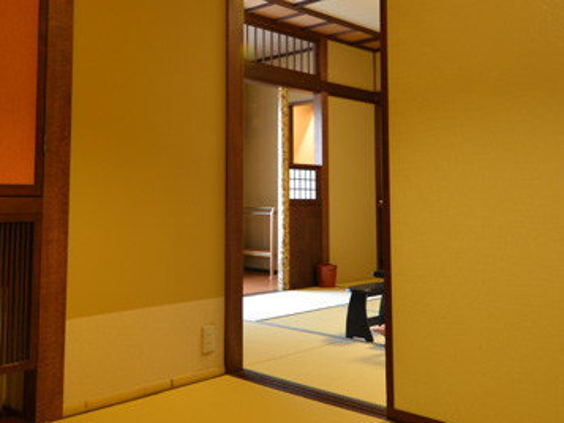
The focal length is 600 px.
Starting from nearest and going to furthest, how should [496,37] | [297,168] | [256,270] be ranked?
1. [496,37]
2. [297,168]
3. [256,270]

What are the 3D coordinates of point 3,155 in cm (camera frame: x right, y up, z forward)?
(-106, 21, 224)

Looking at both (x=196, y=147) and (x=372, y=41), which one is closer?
(x=196, y=147)

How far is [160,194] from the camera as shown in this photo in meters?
2.79

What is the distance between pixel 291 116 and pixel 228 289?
4046 millimetres

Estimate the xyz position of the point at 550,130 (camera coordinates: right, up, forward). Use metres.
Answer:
(0.89, 0.27, 2.01)

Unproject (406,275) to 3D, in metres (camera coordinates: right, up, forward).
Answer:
(0.49, -0.25, 2.39)

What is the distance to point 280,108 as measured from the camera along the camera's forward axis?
22.1ft

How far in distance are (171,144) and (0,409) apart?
4.47ft

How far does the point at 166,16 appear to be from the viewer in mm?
2810

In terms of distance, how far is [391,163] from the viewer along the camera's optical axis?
8.03ft

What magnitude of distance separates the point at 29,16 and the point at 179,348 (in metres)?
1.60

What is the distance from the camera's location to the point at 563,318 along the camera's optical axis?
1.98 metres

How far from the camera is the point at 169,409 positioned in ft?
8.29

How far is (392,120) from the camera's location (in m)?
2.44

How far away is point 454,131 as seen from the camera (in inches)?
88.5

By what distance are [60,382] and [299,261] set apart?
4330 mm

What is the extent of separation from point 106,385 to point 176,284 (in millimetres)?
552

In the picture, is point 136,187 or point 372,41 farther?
point 372,41

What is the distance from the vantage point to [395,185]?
7.99 feet

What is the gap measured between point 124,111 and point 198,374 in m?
1.31

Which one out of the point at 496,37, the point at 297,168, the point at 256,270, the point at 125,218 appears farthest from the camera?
the point at 256,270

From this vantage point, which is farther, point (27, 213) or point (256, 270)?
point (256, 270)
